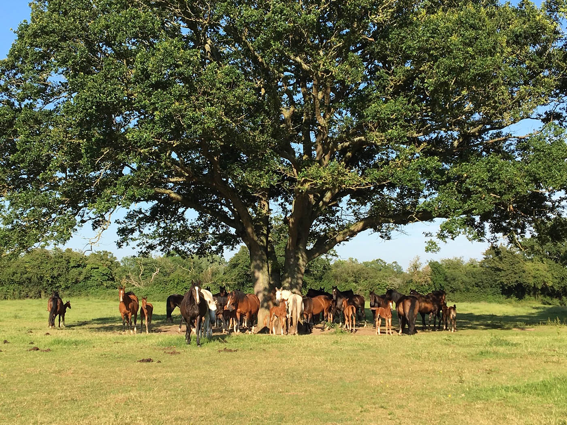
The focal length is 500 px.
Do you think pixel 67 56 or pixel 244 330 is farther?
pixel 244 330

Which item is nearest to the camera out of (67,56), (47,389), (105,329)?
(47,389)

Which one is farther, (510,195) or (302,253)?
(302,253)

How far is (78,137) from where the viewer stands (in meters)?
15.4

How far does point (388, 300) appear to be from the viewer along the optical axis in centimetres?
2088

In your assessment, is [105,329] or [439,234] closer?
[439,234]

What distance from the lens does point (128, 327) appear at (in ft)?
64.1

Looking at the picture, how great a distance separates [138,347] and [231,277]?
30.3 metres

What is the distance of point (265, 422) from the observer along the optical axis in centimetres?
664

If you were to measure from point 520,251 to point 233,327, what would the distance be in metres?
11.4

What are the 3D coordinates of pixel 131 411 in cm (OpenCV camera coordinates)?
(-212, 277, 698)

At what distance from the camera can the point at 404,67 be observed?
15797mm

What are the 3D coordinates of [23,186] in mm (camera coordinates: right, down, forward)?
(-8789, -869, 16969)

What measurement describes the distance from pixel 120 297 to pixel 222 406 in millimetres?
11287

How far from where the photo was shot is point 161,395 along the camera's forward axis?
26.2 feet

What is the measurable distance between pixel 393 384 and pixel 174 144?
9796mm

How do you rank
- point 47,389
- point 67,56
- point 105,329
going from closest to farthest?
1. point 47,389
2. point 67,56
3. point 105,329

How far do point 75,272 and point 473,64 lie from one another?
38191 millimetres

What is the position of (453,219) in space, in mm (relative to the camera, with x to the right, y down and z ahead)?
(5408, 212, 15953)

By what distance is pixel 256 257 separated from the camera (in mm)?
20125

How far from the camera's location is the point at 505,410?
272 inches

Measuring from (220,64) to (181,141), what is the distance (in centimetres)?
331

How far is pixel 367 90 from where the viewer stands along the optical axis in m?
16.3
